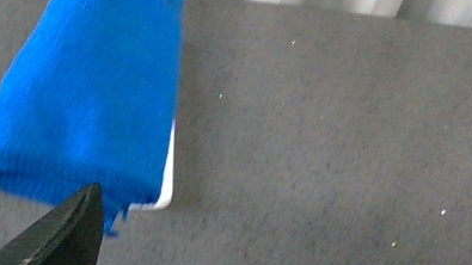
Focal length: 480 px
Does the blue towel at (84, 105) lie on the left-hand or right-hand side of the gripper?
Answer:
Left
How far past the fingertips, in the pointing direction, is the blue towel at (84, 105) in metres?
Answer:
About 0.171 m
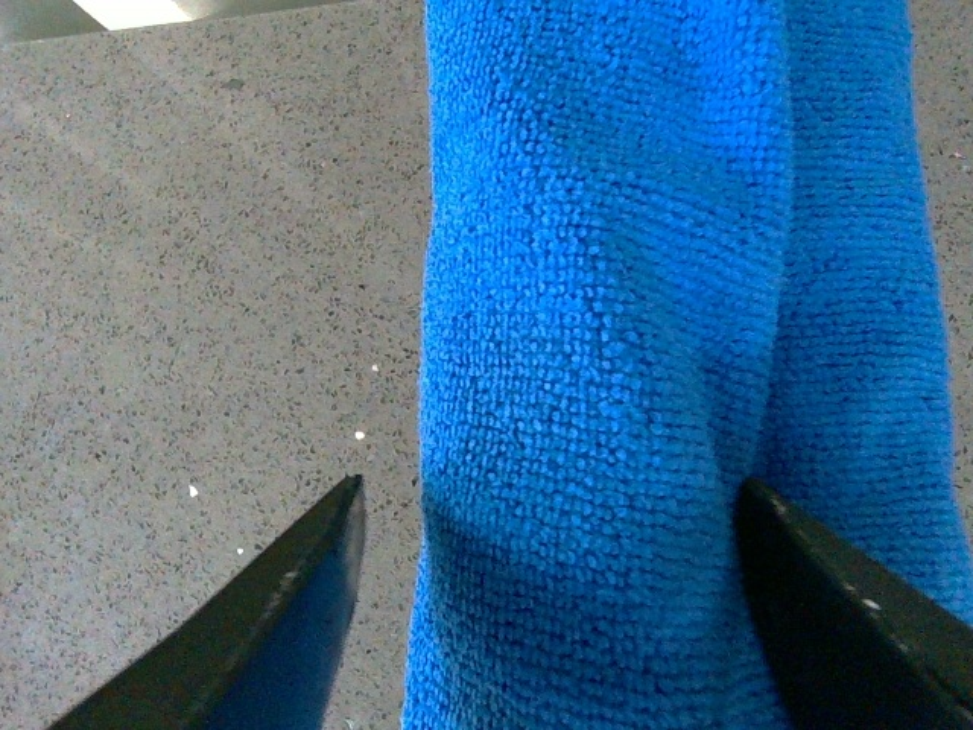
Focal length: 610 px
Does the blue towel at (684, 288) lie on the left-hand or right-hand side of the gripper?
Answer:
Right
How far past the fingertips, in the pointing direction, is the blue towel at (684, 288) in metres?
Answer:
About 0.006 m
